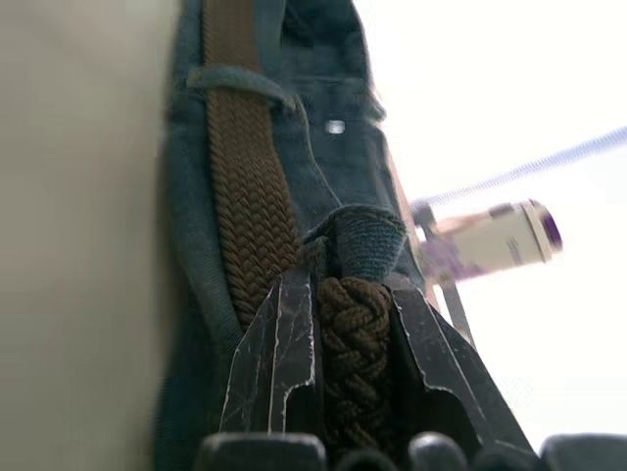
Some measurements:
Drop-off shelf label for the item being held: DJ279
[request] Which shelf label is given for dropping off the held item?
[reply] Shelf DJ279
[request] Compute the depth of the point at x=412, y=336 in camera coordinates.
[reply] 6.7 cm.
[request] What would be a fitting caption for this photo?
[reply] A gripper closes on a brown braided belt threaded through blue denim.
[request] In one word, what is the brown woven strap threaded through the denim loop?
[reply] Belt
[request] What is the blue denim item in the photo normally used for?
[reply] It is normally worn as clothing.
